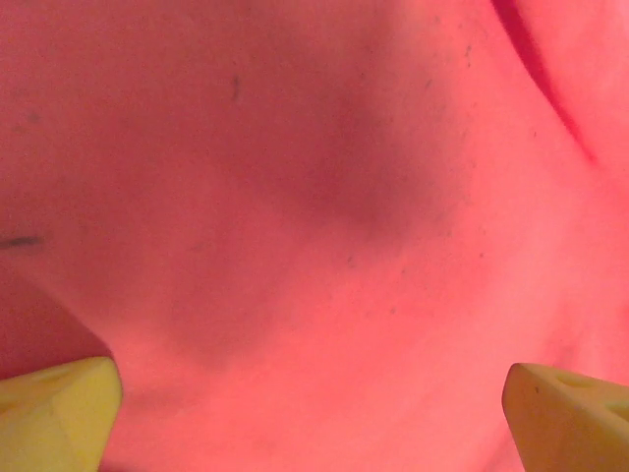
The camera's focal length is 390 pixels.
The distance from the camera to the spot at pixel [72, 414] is 0.078 m.
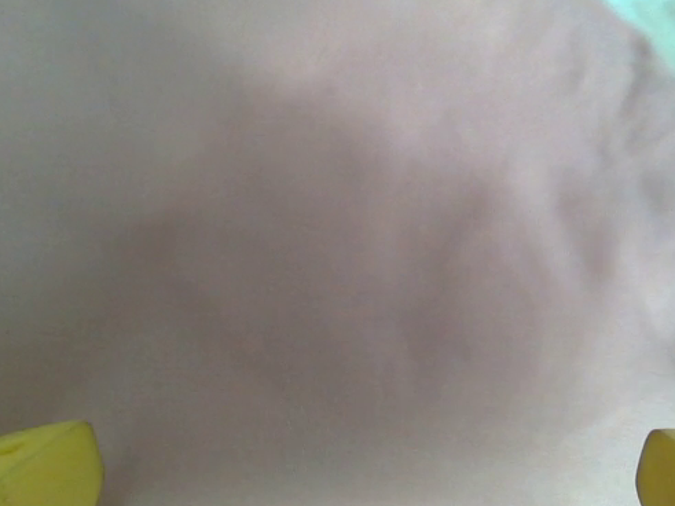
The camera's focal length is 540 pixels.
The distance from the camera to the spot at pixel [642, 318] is 0.237 m.
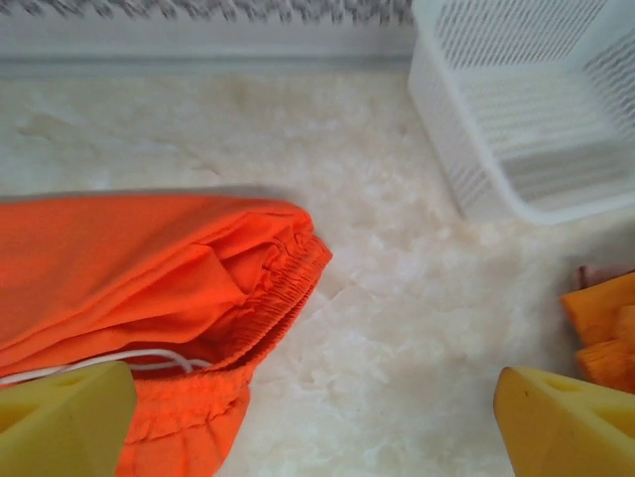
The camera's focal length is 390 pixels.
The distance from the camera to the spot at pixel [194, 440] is 0.278 m.
